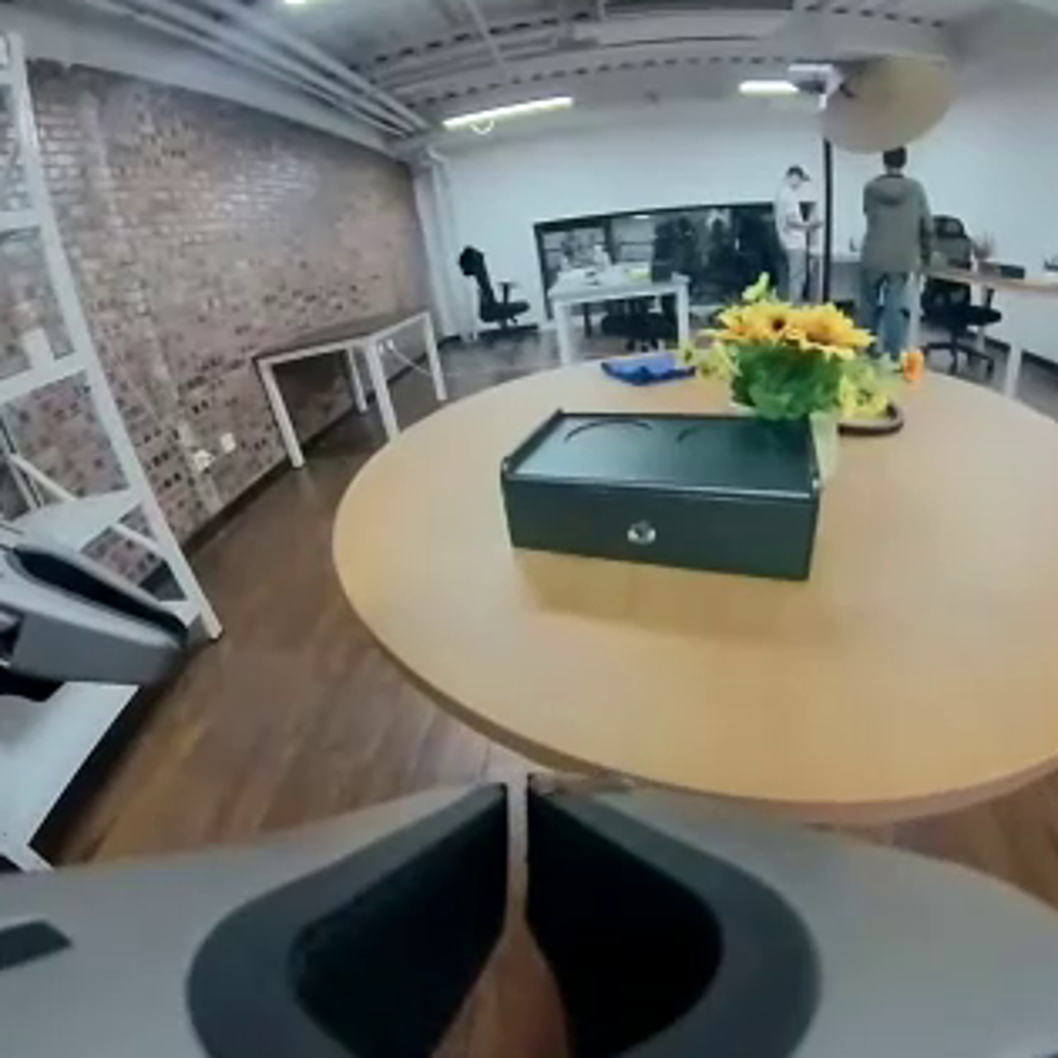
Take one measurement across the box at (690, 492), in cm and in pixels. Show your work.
Actual span ≈ 23.0 cm
Edge pixels: (501, 479), (816, 502)
Span in the image = sqrt((816 - 501)^2 + (502 - 479)^2) = 316 px
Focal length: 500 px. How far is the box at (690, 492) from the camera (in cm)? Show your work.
Depth = focal length * actual span / span in the image = 500 * 23.0 / 316 = 36.4 cm
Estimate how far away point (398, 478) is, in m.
0.597
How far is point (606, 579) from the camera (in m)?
0.373
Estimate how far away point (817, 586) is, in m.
0.320
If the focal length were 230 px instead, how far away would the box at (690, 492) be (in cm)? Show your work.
Depth = focal length * actual span / span in the image = 230 * 23.0 / 316 = 16.7 cm
